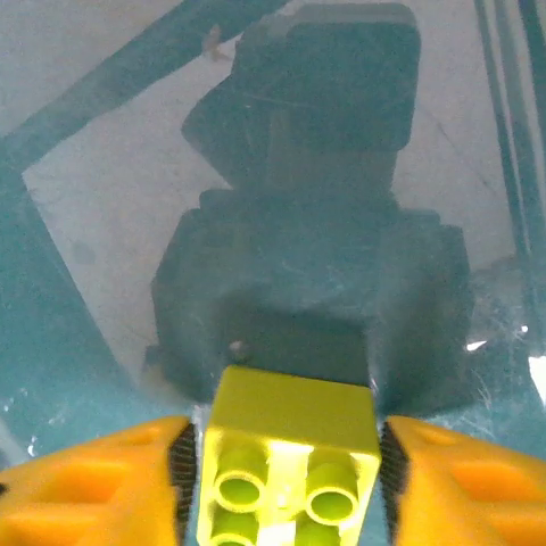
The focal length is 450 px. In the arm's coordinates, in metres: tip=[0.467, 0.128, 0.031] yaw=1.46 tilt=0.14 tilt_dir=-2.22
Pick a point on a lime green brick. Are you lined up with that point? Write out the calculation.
Lime green brick: at (289, 437)
Going straight down, the gripper lands at: (288, 436)
Gap right in the image ≈ 0.001 m
Gap up in the image ≈ 0.010 m
Image right, in the arm's axes = (cos(yaw), sin(yaw)) = (cos(1.46), sin(1.46)) = (0.111, 0.994)
Image up, in the arm's axes = (-sin(yaw), cos(yaw)) = (-0.994, 0.111)
Move = gap right · image right + gap up · image up = 0.001 · (0.111, 0.994) + 0.010 · (-0.994, 0.111) = (-0.010, 0.002) m
New position = tip + move = (0.467, 0.128) + (-0.010, 0.002) = (0.457, 0.130) m
Distance to move = √((-0.010)² + 0.002²) = 0.010 m
Lined up (within 0.02 m)? 0.010 < 0.02, so yes
